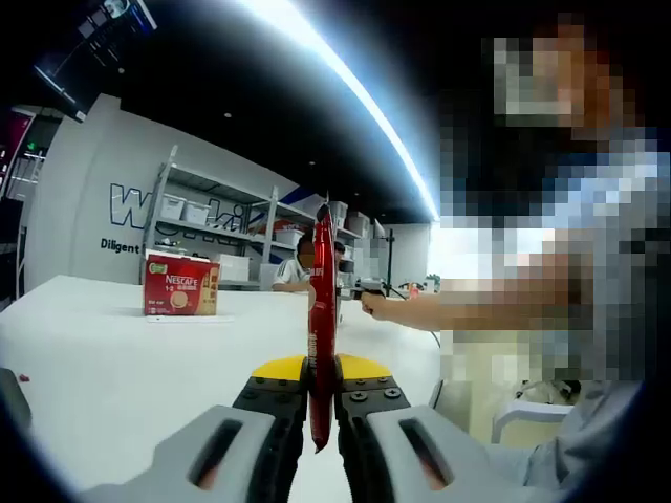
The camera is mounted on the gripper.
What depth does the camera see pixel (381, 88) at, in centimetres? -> 181.1
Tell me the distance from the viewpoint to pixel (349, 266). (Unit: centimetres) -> 481.0
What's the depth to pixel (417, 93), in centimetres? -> 177.8
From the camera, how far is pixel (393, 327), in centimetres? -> 76.2
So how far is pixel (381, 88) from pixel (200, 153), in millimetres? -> 2417
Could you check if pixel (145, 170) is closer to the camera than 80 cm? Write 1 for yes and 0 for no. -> 0
